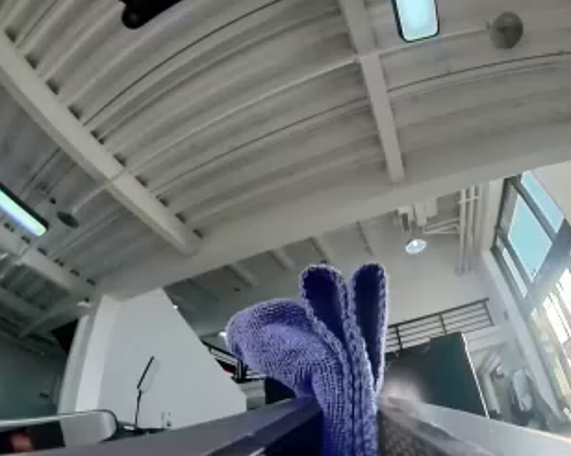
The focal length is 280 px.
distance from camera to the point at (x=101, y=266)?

3.15 metres or so.

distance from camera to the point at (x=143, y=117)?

1.91 metres or so.

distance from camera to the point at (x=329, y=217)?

2.24 metres or so.

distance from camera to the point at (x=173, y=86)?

1.76 metres or so.

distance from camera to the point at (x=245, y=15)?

1.45 metres or so.

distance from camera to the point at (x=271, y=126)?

1.99 metres or so.

